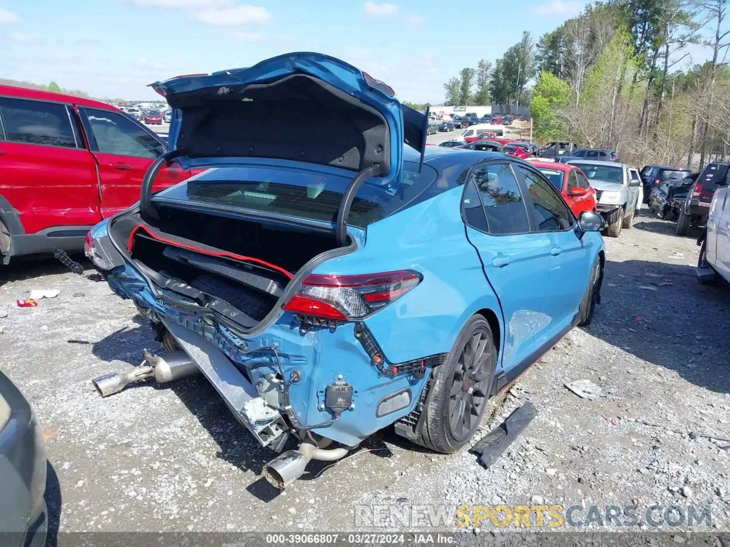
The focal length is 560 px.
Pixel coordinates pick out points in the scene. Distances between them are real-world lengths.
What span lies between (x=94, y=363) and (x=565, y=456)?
11.5ft

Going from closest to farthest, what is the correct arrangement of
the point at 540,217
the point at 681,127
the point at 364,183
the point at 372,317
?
1. the point at 372,317
2. the point at 364,183
3. the point at 540,217
4. the point at 681,127

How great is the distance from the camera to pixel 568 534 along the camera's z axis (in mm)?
2797

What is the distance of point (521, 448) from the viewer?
348 centimetres

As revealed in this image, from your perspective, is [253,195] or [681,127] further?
[681,127]

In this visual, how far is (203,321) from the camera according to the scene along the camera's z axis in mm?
2932

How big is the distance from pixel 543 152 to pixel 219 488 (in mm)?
35295

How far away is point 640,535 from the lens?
2.80 metres

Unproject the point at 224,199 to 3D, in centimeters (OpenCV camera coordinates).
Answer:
(-83, -44, 334)

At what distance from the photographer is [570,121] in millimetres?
43156

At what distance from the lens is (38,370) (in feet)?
14.1

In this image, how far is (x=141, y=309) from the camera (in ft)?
11.8

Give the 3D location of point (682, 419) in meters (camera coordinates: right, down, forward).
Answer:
(2.22, 1.02, 3.94)

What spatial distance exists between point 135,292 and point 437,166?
1962 mm

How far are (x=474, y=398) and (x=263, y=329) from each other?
1548mm

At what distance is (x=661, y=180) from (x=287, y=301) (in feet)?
67.4

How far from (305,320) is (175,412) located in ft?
5.97

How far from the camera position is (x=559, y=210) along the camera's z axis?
4621 mm

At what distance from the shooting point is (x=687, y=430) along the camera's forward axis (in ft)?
12.4

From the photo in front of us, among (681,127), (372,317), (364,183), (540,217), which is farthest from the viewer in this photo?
(681,127)

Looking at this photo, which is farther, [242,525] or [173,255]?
[173,255]

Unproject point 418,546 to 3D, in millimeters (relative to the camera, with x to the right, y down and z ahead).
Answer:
(255, 1294, 2668)

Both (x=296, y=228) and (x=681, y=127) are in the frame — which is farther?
(x=681, y=127)
